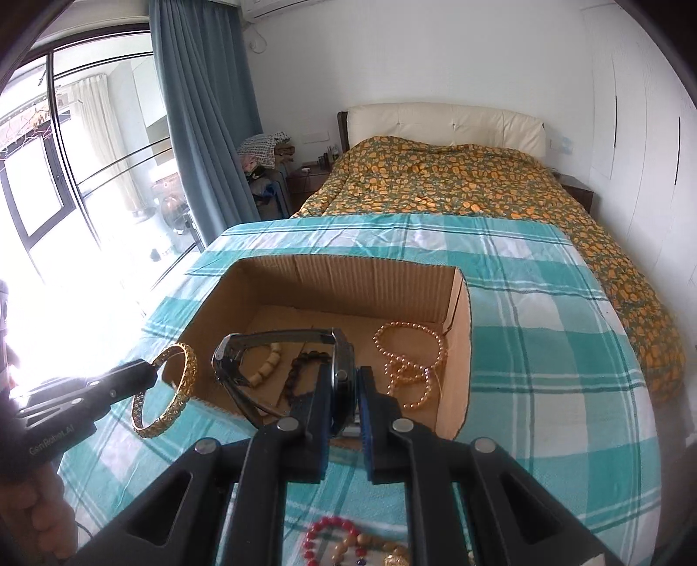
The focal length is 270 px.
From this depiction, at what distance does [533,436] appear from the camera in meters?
0.198

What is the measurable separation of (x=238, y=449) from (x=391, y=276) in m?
0.263

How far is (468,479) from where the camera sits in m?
0.055

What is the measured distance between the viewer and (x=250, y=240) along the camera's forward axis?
24.28 inches

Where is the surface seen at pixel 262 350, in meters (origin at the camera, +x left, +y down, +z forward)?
(0.106, 0.065, 0.338)

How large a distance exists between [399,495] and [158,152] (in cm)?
219.0

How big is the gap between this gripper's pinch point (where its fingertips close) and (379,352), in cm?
18.9

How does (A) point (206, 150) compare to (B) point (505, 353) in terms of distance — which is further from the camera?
(A) point (206, 150)

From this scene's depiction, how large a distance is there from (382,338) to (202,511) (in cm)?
29.7

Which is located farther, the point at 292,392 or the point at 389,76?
the point at 389,76

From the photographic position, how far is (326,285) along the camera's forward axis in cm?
34.0

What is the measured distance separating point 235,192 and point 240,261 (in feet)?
5.377

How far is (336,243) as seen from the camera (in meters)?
0.524

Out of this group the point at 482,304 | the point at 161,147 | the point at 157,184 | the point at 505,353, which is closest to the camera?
the point at 505,353

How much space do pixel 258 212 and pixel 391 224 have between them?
1768 mm

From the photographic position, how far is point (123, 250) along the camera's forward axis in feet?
6.849

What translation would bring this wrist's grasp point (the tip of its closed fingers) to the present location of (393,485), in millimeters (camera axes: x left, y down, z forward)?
(-45, 133, 72)

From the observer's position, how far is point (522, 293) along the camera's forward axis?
1.137 feet

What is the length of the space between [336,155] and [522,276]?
89.31 inches

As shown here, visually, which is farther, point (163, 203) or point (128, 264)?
point (128, 264)

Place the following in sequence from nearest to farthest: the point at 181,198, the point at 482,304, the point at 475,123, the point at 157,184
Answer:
the point at 482,304
the point at 475,123
the point at 181,198
the point at 157,184

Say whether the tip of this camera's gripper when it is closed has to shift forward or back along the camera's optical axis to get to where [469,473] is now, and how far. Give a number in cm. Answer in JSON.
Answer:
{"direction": "back", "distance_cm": 7.4}

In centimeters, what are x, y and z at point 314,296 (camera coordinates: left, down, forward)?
(3.9, -0.6, 36.1)

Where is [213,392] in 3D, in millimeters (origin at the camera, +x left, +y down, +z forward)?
(165, 116, 297)

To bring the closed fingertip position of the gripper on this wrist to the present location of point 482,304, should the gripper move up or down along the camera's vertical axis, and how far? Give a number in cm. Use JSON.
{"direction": "up", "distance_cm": 3.1}

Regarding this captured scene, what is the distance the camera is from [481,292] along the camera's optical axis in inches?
14.32

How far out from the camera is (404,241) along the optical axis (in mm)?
493
